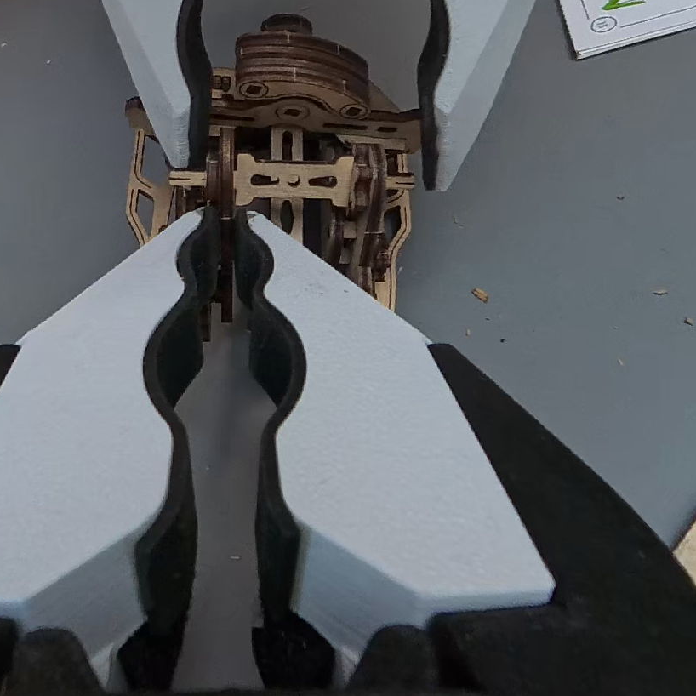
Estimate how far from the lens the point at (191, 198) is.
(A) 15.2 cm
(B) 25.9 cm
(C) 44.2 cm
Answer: A
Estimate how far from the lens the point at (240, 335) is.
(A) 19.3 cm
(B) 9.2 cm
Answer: A
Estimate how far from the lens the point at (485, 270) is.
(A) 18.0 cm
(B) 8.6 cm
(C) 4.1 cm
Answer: A
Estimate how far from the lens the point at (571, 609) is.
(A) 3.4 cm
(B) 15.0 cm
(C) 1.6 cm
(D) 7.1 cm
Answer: D
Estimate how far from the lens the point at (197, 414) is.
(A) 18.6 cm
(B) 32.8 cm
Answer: A
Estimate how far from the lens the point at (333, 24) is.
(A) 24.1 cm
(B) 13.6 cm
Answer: A
